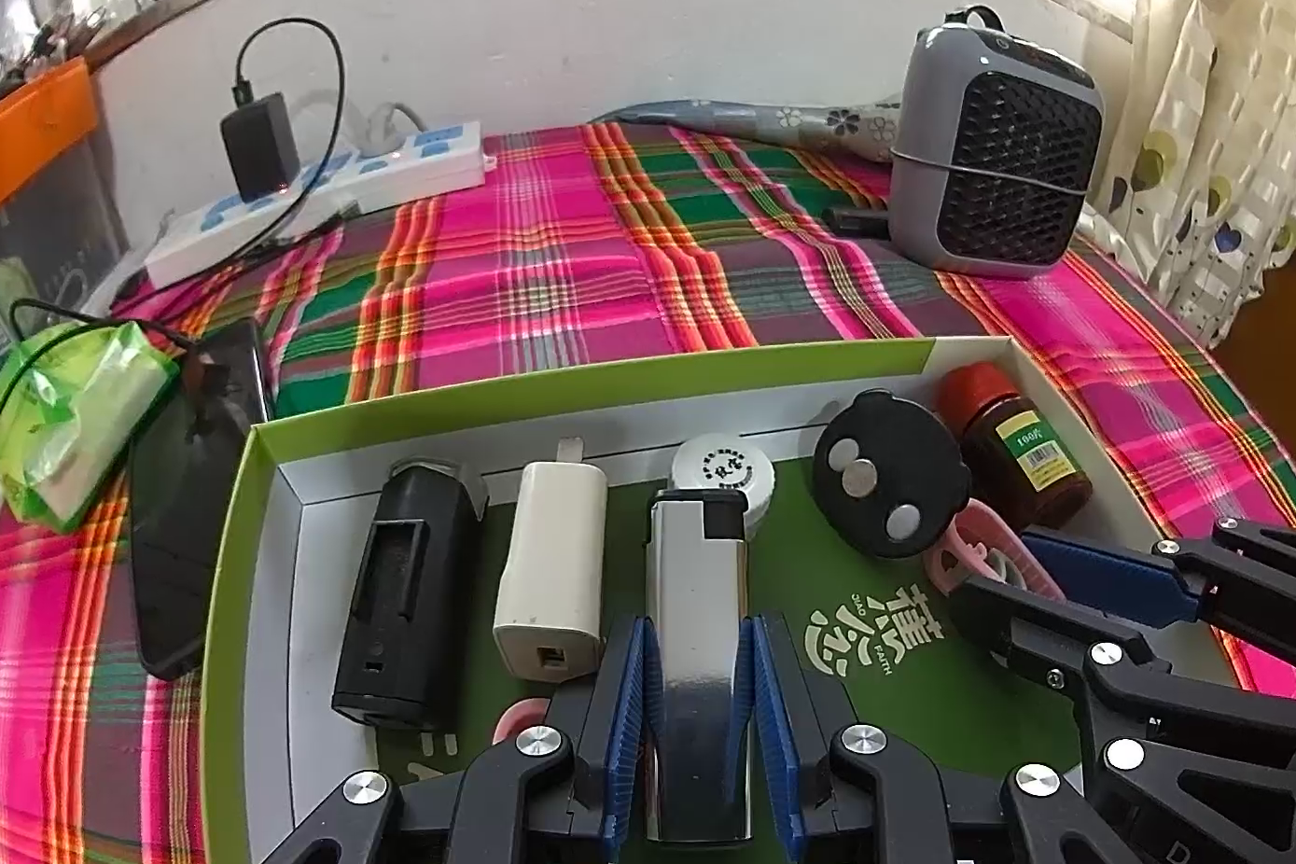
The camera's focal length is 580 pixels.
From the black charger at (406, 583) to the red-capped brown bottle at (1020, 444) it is 16.7 cm.
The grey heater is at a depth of 20.7 cm.
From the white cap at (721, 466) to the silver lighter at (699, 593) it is 3.8 cm.
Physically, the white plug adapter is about 4.8 cm in length.
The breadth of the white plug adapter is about 1.9 cm.
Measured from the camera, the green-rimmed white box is 14.5 cm away.
